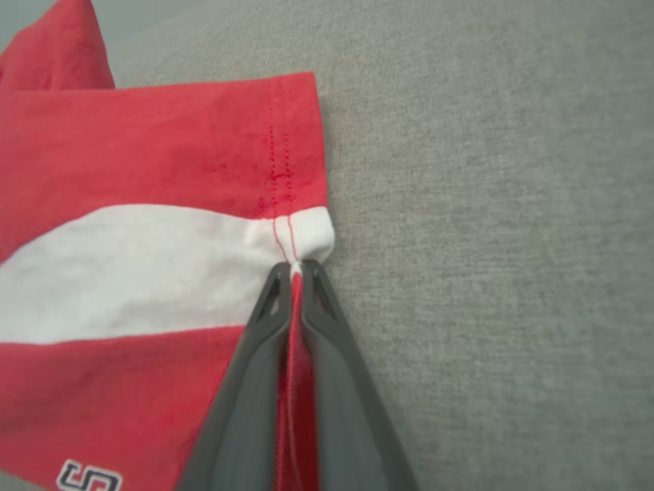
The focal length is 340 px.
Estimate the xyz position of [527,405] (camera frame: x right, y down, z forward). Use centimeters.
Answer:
(4.3, 3.5, 7.8)

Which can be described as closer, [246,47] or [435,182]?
[435,182]

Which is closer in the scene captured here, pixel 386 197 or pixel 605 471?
pixel 605 471

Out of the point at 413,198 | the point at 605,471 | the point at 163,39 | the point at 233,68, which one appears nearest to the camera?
the point at 605,471

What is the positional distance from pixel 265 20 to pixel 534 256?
0.672ft

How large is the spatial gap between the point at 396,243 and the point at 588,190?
5.0 centimetres

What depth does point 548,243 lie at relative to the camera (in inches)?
3.61

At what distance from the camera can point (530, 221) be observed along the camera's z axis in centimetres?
9.5

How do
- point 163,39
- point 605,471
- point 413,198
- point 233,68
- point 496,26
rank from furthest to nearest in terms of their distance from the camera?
point 163,39 → point 233,68 → point 496,26 → point 413,198 → point 605,471

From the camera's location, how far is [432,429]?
8.0cm

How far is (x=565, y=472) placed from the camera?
0.235ft

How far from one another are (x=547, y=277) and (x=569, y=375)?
0.073 ft

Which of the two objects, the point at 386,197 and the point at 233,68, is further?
the point at 233,68

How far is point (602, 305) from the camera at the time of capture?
0.271 ft

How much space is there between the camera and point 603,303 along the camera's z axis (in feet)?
0.271

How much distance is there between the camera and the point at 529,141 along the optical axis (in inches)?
4.19

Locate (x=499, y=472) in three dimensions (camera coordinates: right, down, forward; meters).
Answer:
(0.036, 0.047, 0.074)

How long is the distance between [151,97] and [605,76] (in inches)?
6.15

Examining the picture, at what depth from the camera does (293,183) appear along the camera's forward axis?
0.118m

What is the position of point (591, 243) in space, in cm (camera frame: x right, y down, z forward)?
(6.4, -0.1, 8.9)

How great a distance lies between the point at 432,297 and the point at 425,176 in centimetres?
3.9

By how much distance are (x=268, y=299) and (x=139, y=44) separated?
1.007 ft

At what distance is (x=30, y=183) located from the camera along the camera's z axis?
0.113 metres
